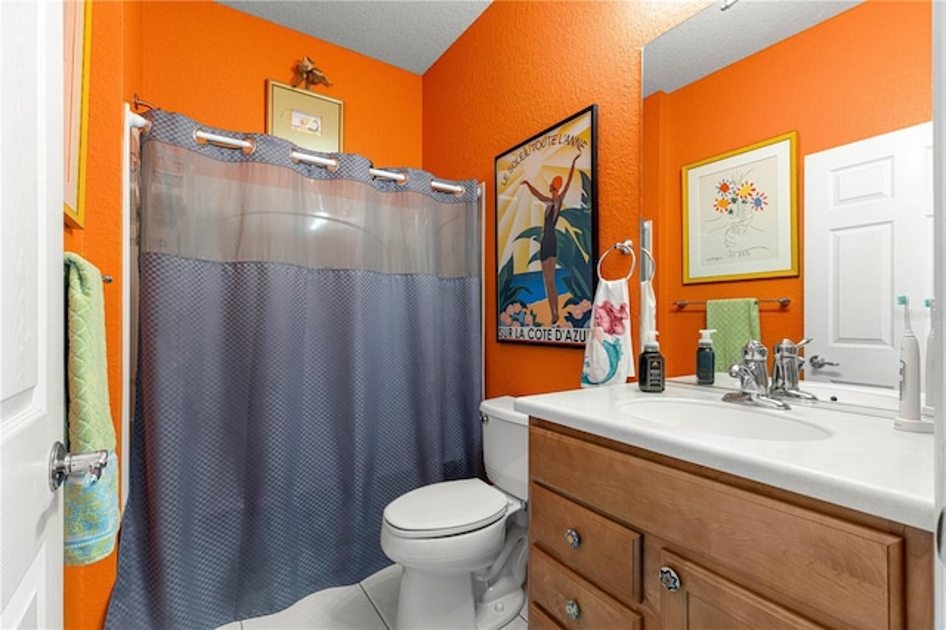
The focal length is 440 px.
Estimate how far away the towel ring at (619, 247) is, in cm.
143.6
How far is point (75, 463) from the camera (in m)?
0.56
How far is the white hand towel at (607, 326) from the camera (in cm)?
140.4
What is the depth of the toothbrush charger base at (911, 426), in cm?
76.9
